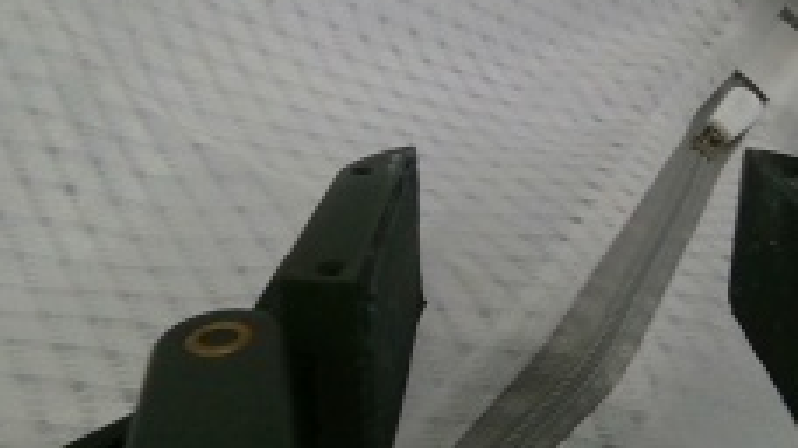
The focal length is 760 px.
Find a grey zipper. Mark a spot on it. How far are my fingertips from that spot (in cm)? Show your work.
Where the fingertips would meet: at (572, 213), depth: about 11.2 cm
Grey zipper: at (568, 379), depth: about 15.5 cm
Ahead = object depth - fingertip depth = 15.5 - 11.2 = 4.3 cm
Right of the fingertips: about 0.3 cm
Down from the fingertips: about 3.5 cm
Straight-line distance = sqrt(ahead^2 + right^2 + down^2) = sqrt(4.3^2 + 0.3^2 + 3.5^2) = 5.6 cm
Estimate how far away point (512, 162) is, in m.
0.174
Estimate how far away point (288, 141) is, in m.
0.159
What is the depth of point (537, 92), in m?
0.185
